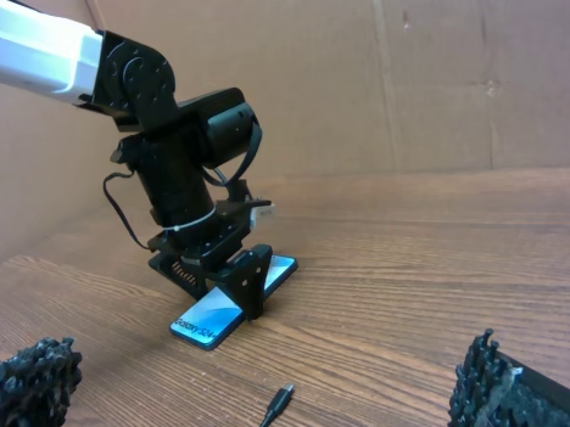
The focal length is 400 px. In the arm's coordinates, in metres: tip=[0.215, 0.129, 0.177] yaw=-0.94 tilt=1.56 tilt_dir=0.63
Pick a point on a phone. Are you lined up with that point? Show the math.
Phone: pixel (208, 321)
Spot straight below the gripper: below the image
Error right in the image ≈ -0.124 m
Error up in the image ≈ 0.265 m
Image right, in the arm's axes = (cos(yaw), sin(yaw)) = (cos(-0.94), sin(-0.94)) = (0.590, -0.808)
Image up, in the arm's axes = (-sin(yaw), cos(yaw)) = (0.808, 0.590)
Move = error right × image right + error up × image up = -0.124 × (0.590, -0.808) + 0.265 × (0.808, 0.590) = (0.141, 0.257) m
Target = tip + move = (0.215, 0.129) + (0.141, 0.257) = (0.356, 0.386) m
Distance to move = √(0.141² + 0.257²) = 0.293 m
Lined up (within 0.02 m)? 0.293 ≥ 0.02, so no
